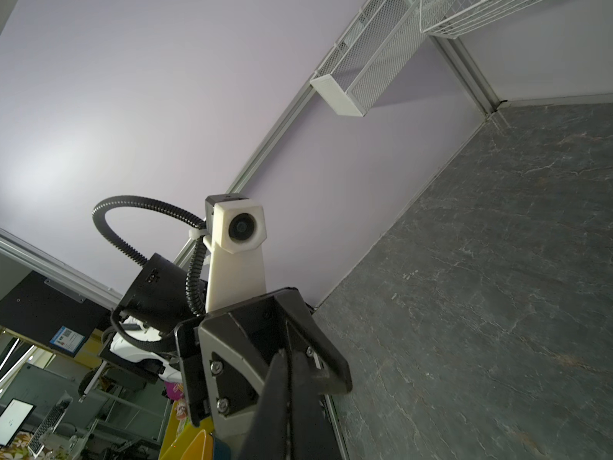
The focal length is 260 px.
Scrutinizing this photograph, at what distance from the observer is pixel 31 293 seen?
26.23 inches

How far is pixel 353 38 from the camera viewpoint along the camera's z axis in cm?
57.1

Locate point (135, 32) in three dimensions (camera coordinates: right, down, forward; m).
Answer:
(-0.362, -0.390, 0.504)

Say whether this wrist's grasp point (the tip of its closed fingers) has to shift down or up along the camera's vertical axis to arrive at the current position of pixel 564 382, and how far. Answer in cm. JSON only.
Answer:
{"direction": "down", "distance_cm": 11.8}

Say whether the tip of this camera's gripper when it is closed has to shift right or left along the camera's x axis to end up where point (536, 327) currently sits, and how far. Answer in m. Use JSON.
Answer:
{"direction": "right", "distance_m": 0.316}

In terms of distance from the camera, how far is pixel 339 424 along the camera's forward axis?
0.512 metres

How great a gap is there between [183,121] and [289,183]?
28.9cm

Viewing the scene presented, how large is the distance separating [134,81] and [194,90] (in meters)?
0.128

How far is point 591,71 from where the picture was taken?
480mm

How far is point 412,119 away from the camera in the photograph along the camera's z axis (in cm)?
68.1

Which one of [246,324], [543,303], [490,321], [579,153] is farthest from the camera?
[579,153]

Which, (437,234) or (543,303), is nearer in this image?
(543,303)

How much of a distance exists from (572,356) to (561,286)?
86 mm

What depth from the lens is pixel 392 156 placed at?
0.699m

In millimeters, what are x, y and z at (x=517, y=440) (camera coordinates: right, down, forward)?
(245, 232, 331)

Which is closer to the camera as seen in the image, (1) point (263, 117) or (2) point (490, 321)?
(2) point (490, 321)

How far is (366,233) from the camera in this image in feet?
2.469

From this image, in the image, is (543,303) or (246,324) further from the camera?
(543,303)

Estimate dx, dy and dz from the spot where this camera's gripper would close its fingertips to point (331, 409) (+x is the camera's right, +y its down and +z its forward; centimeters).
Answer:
(5.8, 29.4, 44.7)

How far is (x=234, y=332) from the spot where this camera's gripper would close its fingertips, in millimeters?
74

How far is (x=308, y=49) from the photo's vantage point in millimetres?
580

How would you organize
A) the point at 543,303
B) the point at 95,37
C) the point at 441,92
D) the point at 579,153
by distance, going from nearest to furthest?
the point at 543,303 → the point at 579,153 → the point at 95,37 → the point at 441,92

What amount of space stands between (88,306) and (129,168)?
18.09 inches

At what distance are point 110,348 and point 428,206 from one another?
67.8 cm

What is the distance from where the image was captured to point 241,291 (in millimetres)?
194

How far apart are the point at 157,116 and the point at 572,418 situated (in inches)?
31.91

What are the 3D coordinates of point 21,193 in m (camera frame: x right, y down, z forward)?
(-0.682, -0.081, 0.561)
